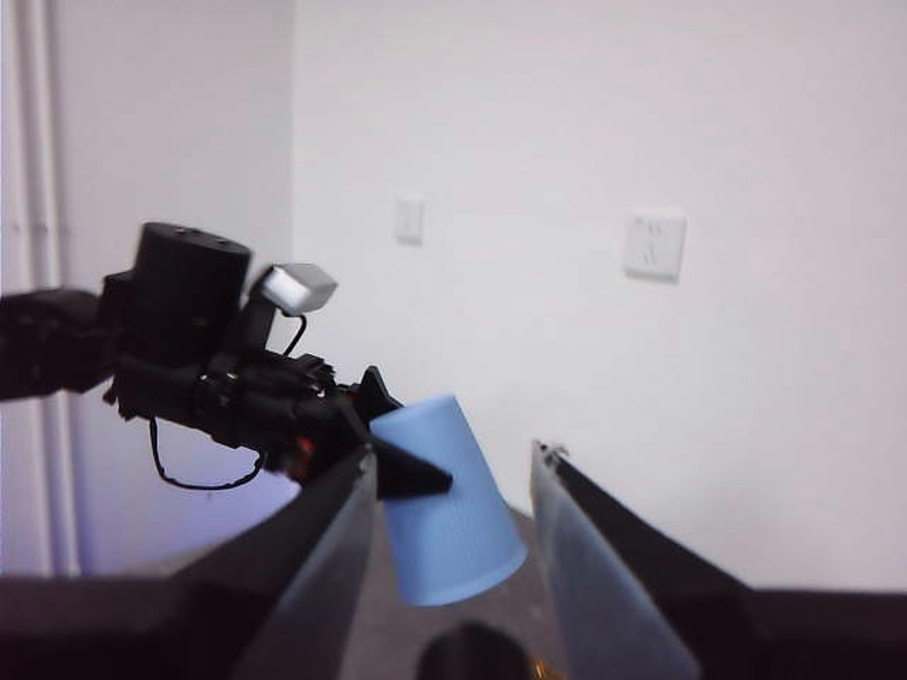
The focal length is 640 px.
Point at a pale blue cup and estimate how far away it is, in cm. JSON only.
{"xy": [458, 546], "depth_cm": 36.0}
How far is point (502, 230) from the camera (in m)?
1.076
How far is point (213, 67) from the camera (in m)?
1.235
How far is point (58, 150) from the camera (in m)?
1.119
